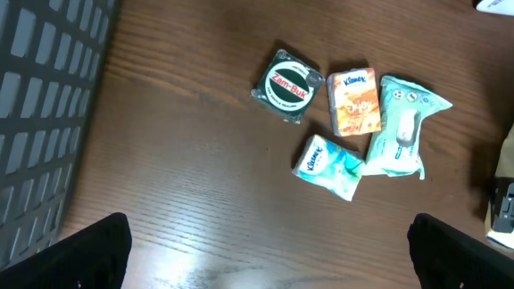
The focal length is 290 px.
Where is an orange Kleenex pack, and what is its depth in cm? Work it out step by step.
Position in the image: (352, 94)
Endpoints: (350, 70), (357, 134)
Apparent span = √((357 - 350)² + (134 - 70)²) = 64 px
Real span ≈ 7.3 cm
Distance = focal length · real span / apparent span = 290 · 7.3 / 64 = 33.1 cm
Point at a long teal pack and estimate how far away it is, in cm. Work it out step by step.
Position in the image: (410, 103)
Endpoints: (400, 175), (418, 85)
Apparent span = √((418 - 400)² + (175 - 85)²) = 92 px
Real span ≈ 10.9 cm
Distance = focal length · real span / apparent span = 290 · 10.9 / 92 = 34.4 cm
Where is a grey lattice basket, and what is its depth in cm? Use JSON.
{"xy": [47, 6], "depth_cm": 17.6}
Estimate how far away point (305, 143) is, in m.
0.352
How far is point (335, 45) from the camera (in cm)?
35.6
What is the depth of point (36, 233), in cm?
24.1
